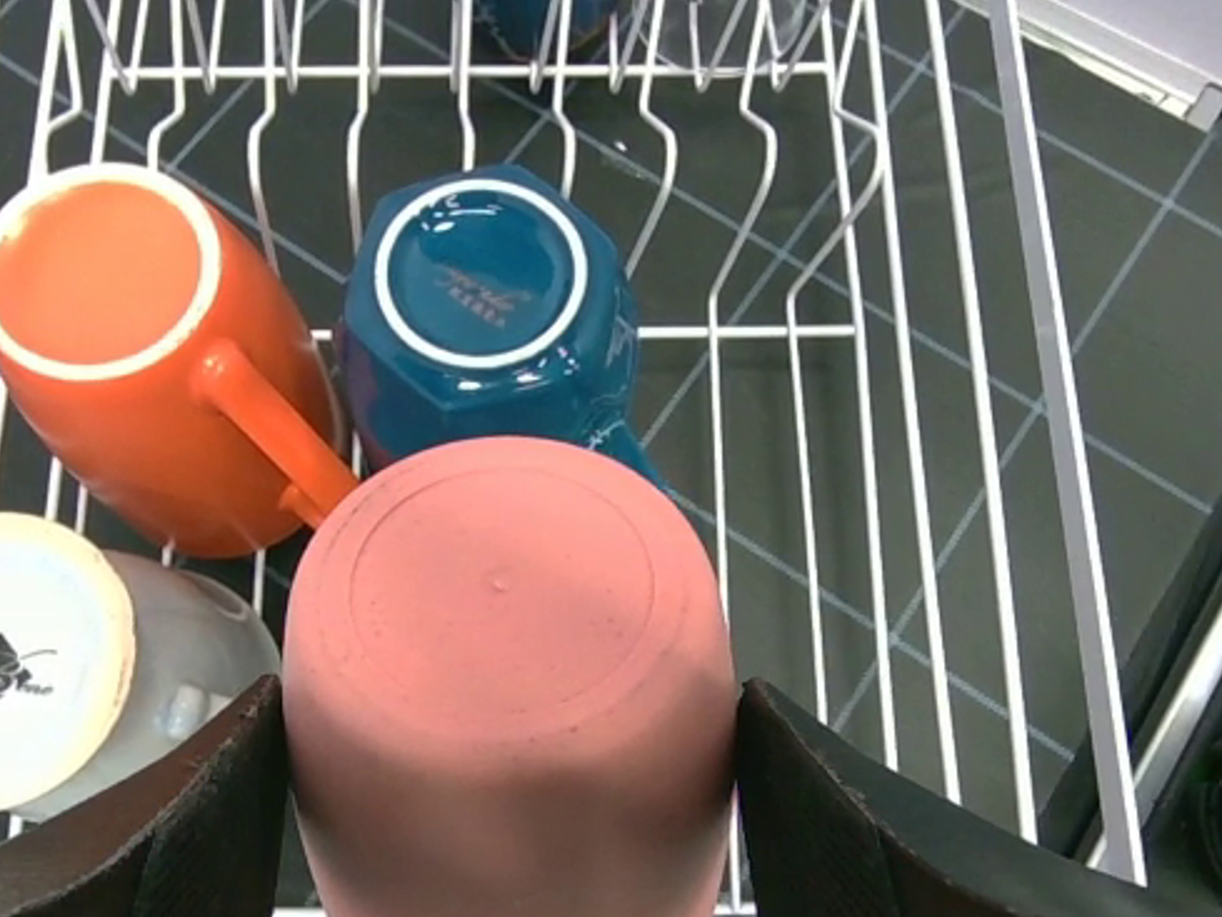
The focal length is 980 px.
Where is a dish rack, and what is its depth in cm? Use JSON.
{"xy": [118, 46], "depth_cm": 39.9}
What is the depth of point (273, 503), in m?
0.291
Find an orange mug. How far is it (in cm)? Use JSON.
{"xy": [151, 346], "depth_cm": 22.1}
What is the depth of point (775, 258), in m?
0.368
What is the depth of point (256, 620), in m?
0.304
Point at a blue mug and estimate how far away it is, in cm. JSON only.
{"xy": [491, 313], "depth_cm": 21.5}
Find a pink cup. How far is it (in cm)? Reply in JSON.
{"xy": [513, 690], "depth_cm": 11.1}
